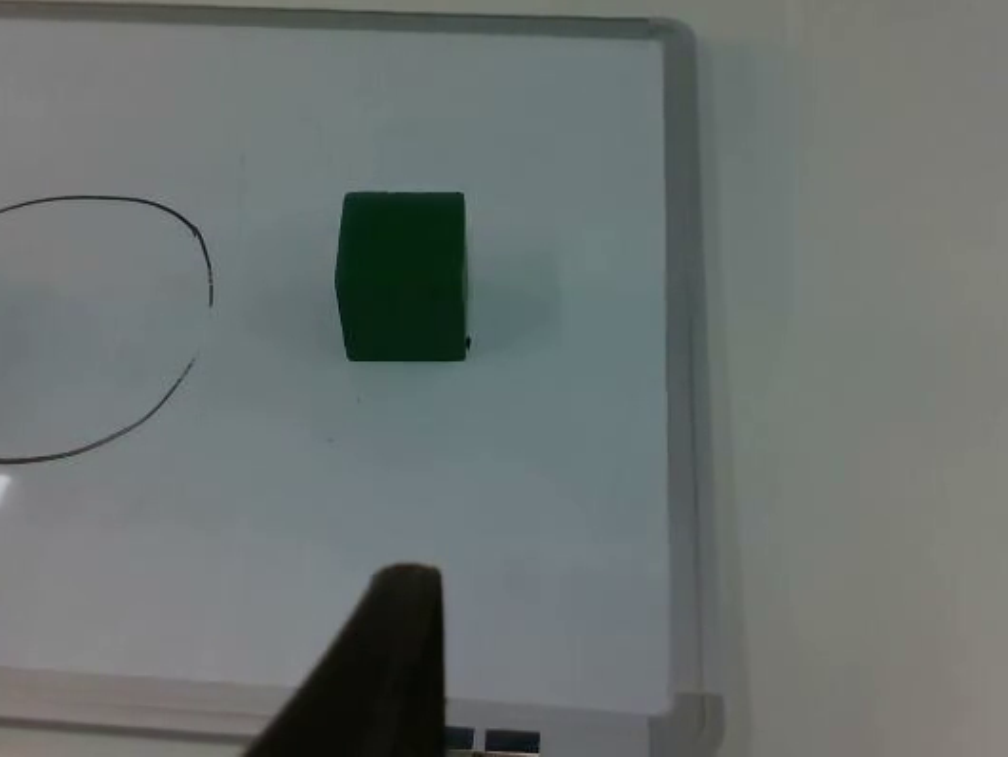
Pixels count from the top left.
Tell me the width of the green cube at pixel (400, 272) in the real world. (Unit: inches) About 1.9 inches
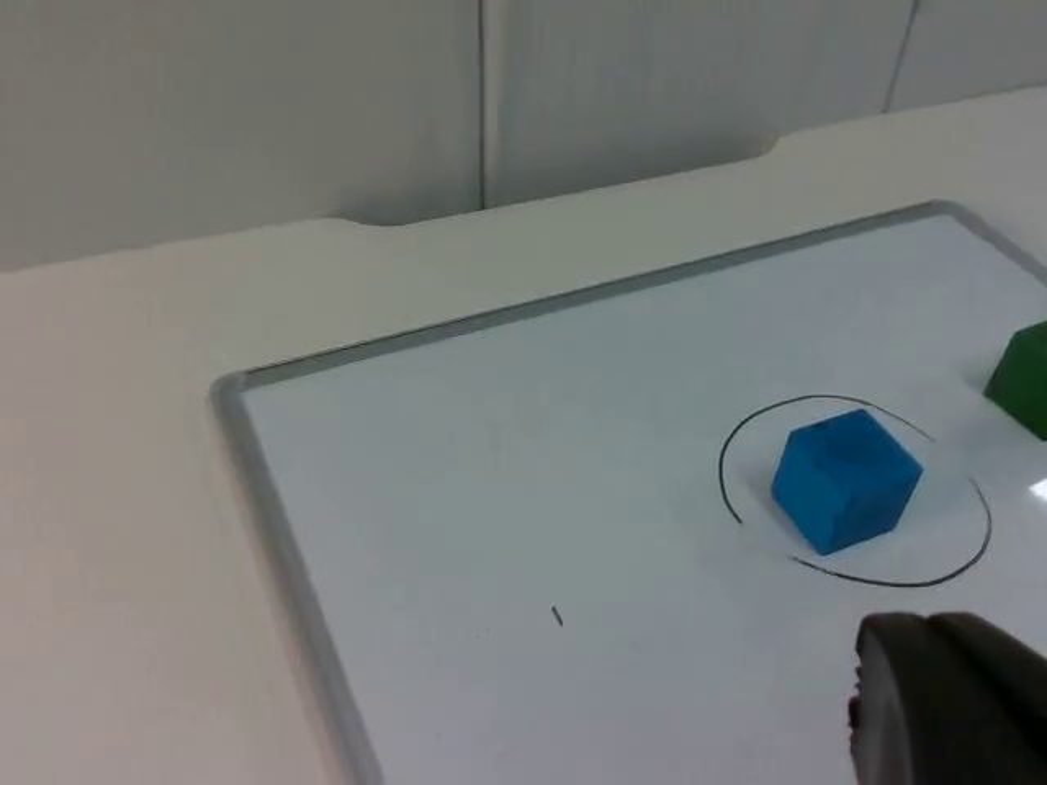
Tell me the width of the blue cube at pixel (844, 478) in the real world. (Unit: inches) About 3.0 inches
